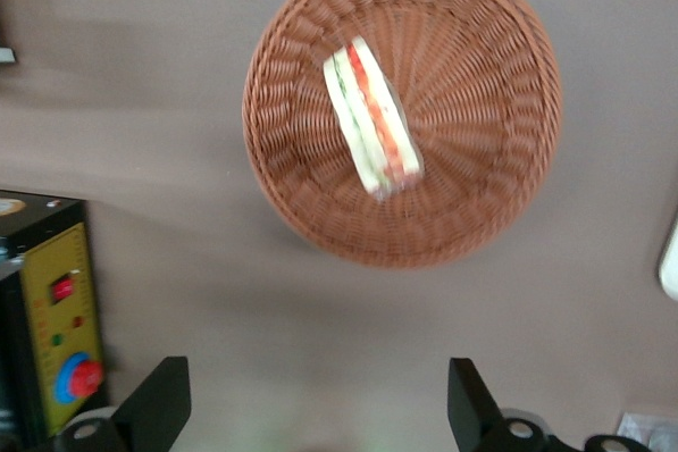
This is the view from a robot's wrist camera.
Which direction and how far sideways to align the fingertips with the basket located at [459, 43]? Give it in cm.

11.5 cm right

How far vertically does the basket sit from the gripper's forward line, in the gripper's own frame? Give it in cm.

18.0 cm up

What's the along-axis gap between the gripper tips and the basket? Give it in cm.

around 29.5 cm

